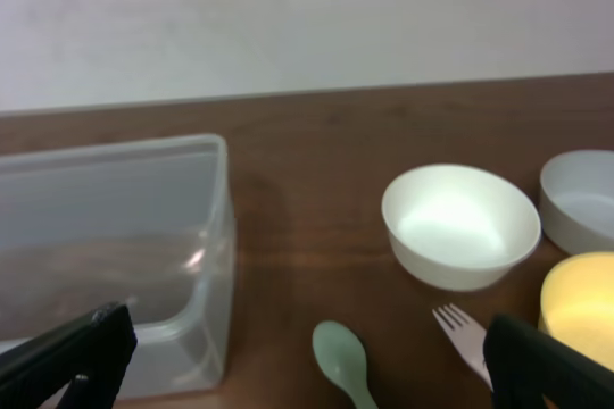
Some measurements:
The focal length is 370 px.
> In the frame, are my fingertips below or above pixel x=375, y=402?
above
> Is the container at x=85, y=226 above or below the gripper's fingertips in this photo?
above
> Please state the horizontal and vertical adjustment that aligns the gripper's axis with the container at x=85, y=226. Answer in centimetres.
21.0cm to the left, 9.5cm down
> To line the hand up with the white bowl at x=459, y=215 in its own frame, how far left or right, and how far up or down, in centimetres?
14.5cm to the right, 8.3cm down
